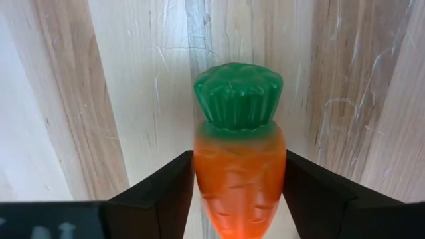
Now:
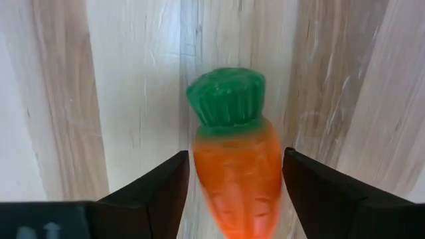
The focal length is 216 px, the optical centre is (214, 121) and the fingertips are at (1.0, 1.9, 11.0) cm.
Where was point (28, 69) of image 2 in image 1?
[42, 78]
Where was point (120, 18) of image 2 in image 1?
[124, 17]
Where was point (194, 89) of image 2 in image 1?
[204, 87]
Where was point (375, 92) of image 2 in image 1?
[413, 69]
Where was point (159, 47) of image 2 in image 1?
[166, 43]
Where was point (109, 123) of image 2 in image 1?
[124, 126]
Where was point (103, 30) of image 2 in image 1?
[108, 30]
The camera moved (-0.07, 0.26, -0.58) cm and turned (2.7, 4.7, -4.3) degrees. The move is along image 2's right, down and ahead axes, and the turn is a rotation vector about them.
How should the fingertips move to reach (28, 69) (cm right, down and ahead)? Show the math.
In image 1: (42, 78)
Lens distortion: small
Without the rotation = (42, 78) rotated by (-2.7, -4.7, 4.3) degrees = (17, 72)
Parallax in x = 17 − 28 = -11 px
Pixels from centre = 17 − 214 = -197 px
Depth = (focal length × move right − pixels from centre × move ahead) / parallax = (216 × (-0.07) − (-197) × (-0.58)) / (-11) = (-15.12 − 114.26) / (-11) = -129.38 / (-11) = 11.8 cm
Right of the camera ≈ -10.3 cm
Down from the camera ≈ -2.9 cm
From the fingertips = (right, down, depth) − fingertips = (-10.3, -2.9, 11.8) − (1.0, 1.9, 11.0) = (-11.3, -4.8, 0.8) cm
Between the fingers? no
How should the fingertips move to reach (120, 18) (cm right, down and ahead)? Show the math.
In image 1: (124, 17)
Lens distortion: small
Without the rotation = (124, 17) rotated by (-2.7, -4.7, 4.3) degrees = (113, 19)
Parallax in x = 113 − 120 = -7 px, too small to triangulate
Depth ≈ 9.9 cm
Right of the camera = (x − centre x) × depth / focal length = (120 − 214) × 9.9 / 216 = -4.3 cm
Down from the camera = (y − centre y) × depth / focal length = (18 − 121) × 9.9 / 216 = -4.7 cm
From the fingertips = (right, down, depth) − fingertips = (-4.3, -4.7, 9.9) − (1.0, 1.9, 11.0) = (-5.3, -6.6, -1.1) cm
Between the fingers? no
